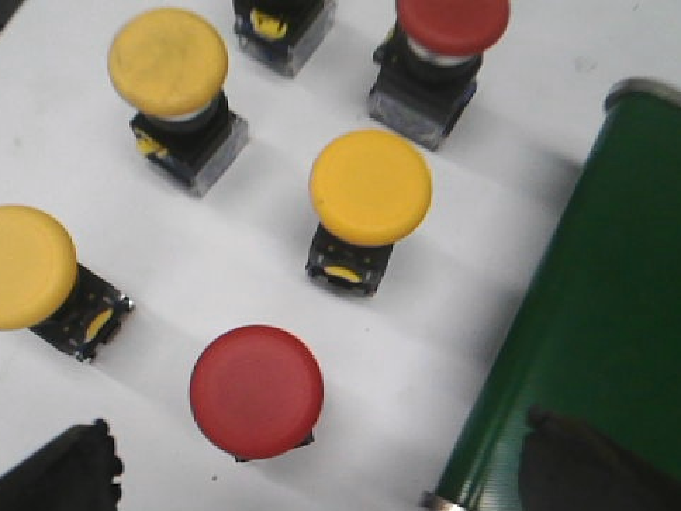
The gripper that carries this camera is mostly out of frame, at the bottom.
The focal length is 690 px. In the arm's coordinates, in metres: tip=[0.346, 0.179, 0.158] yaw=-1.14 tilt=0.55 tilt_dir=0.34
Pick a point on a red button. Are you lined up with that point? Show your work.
Red button: pixel (255, 393)
Going straight down, the gripper lands at: (282, 471)
Gap right in the image ≈ -0.011 m
Gap up in the image ≈ 0.024 m
Image right, in the arm's axes = (cos(yaw), sin(yaw)) = (cos(-1.14), sin(-1.14)) = (0.418, -0.909)
Image up, in the arm's axes = (-sin(yaw), cos(yaw)) = (0.909, 0.418)
Move = gap right × image right + gap up × image up = -0.011 × (0.418, -0.909) + 0.024 × (0.909, 0.418) = (0.017, 0.020) m
Goal = tip + move = (0.346, 0.179) + (0.017, 0.020) = (0.363, 0.199) m
Distance to move = √(0.017² + 0.020²) = 0.026 m
Lined up (within 0.02 m)? 0.026 ≥ 0.02, so no
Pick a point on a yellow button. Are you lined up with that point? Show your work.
Yellow button: pixel (9, 261)
Going straight down, the gripper lands at: (282, 471)
Gap right in the image ≈ -0.084 m
Gap up in the image ≈ 0.061 m
Image right, in the arm's axes = (cos(yaw), sin(yaw)) = (cos(-1.14), sin(-1.14)) = (0.418, -0.909)
Image up, in the arm's axes = (-sin(yaw), cos(yaw)) = (0.909, 0.418)
Move = gap right × image right + gap up × image up = -0.084 × (0.418, -0.909) + 0.061 × (0.909, 0.418) = (0.020, 0.102) m
Goal = tip + move = (0.346, 0.179) + (0.020, 0.102) = (0.366, 0.281) m
Distance to move = √(0.020² + 0.102²) = 0.104 m
Lined up (within 0.02 m)? 0.104 ≥ 0.02, so no
